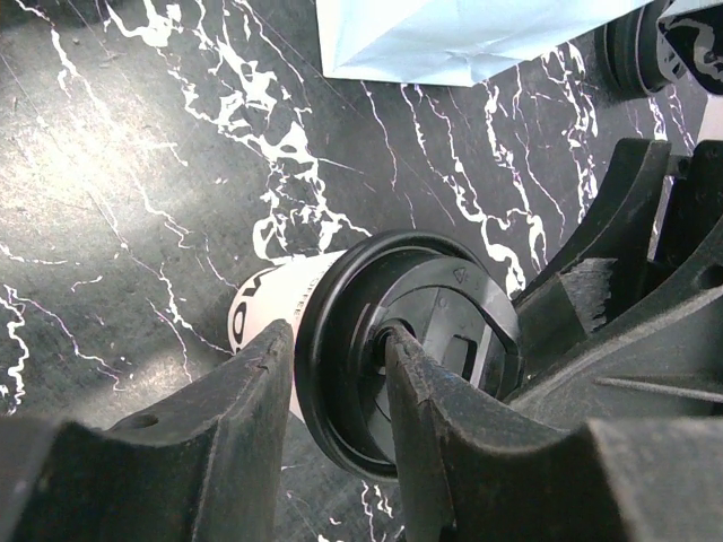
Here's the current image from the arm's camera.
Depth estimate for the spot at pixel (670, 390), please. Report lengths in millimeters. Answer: approx. 158 millimeters
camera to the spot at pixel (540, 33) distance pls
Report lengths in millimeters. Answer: approx. 252 millimeters
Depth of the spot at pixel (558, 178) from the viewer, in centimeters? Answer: approx. 39.6 centimeters
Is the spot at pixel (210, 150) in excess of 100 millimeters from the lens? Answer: yes
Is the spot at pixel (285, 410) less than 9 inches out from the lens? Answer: yes
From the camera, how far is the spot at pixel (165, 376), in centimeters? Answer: approx. 22.6 centimeters
